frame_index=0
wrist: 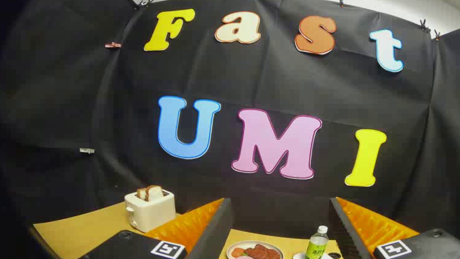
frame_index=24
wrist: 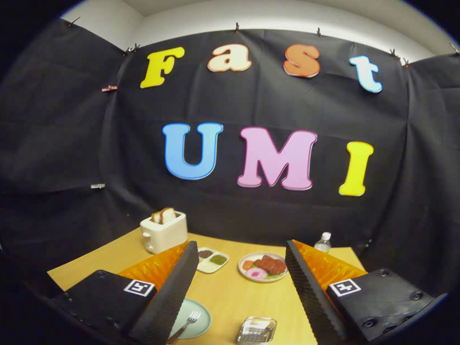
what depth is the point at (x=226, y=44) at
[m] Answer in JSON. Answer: {"value_m": 0.766}
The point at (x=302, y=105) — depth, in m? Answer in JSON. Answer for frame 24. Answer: {"value_m": 0.733}
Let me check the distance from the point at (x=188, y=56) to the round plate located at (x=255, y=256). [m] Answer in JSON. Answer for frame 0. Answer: {"value_m": 1.014}
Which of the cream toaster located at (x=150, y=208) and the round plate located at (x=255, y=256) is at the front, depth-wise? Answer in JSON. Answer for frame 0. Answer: {"value": "round plate"}
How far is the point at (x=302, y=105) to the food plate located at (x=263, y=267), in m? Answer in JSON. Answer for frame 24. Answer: {"value_m": 0.800}
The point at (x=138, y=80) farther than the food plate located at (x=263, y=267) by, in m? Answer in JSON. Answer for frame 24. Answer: {"value_m": 0.318}
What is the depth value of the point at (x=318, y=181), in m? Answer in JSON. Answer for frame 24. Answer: {"value_m": 0.759}
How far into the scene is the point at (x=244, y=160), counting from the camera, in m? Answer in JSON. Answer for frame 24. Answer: {"value_m": 0.825}
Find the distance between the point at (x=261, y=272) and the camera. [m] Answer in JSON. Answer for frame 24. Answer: {"value_m": 0.569}
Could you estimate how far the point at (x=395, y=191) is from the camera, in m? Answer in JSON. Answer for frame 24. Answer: {"value_m": 0.645}
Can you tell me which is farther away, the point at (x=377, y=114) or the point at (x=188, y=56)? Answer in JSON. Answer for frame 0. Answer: {"value": "point at (x=188, y=56)"}
